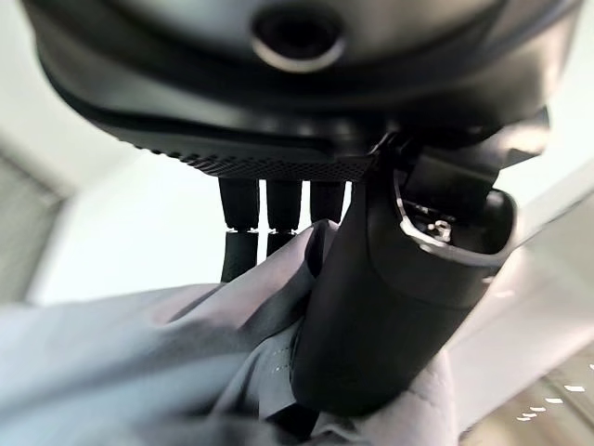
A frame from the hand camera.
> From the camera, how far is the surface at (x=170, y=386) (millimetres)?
Approximately 100 mm.
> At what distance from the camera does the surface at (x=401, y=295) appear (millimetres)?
Approximately 61 mm.
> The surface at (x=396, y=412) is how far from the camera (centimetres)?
Approximately 8 cm.
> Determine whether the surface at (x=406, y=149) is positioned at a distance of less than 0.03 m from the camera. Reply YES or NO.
NO.
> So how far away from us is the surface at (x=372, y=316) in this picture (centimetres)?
Approximately 7 cm.
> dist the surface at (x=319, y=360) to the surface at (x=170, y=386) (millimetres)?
Approximately 60 mm.
